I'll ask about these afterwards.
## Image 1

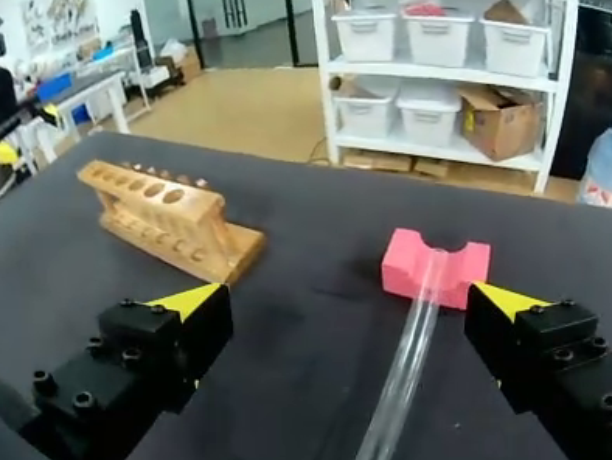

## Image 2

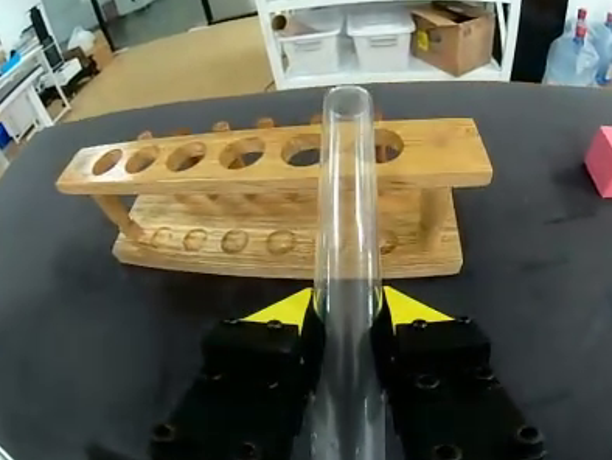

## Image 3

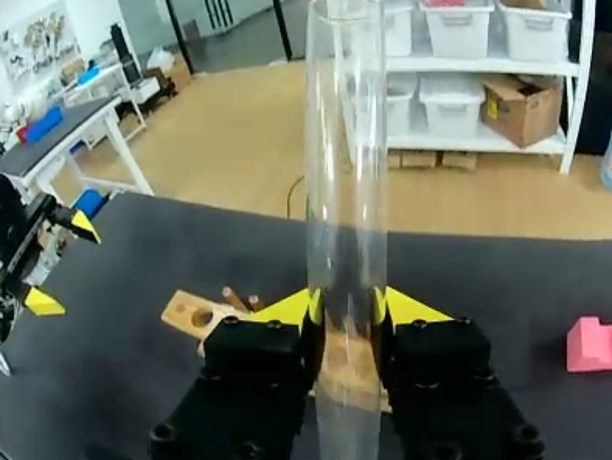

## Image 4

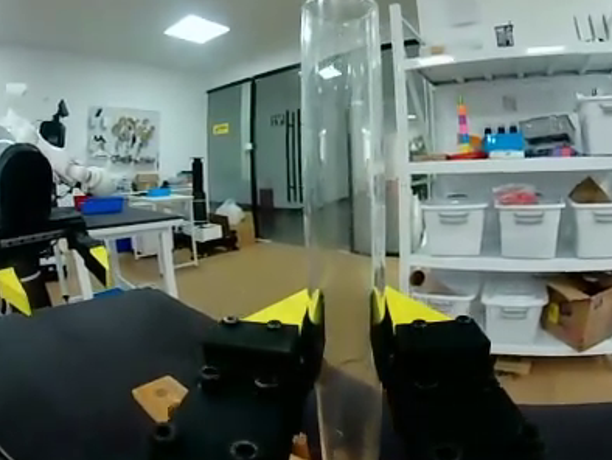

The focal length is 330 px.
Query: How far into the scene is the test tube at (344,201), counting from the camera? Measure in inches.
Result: 3.8
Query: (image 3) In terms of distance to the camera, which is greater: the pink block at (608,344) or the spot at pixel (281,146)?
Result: spot at pixel (281,146)
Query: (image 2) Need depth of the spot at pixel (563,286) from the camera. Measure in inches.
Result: 5.9
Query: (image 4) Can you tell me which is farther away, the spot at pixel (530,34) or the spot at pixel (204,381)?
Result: spot at pixel (530,34)
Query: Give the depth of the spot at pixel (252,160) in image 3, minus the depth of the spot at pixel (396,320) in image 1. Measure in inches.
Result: 71.7
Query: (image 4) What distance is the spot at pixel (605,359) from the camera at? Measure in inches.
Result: 39.9
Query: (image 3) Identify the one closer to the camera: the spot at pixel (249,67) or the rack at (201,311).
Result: rack at (201,311)
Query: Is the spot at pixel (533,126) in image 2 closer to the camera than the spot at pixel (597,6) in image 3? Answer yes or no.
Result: Yes
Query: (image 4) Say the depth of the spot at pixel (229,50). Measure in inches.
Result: 171.9
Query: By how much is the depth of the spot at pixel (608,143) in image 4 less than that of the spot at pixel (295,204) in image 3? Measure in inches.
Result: 34.4
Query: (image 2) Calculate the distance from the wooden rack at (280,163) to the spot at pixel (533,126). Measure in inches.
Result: 9.4
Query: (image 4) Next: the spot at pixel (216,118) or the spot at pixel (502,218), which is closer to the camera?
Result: spot at pixel (502,218)
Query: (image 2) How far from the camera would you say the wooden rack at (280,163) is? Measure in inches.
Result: 5.2
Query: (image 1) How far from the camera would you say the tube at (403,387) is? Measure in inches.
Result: 7.9
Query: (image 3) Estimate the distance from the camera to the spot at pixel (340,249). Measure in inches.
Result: 3.8
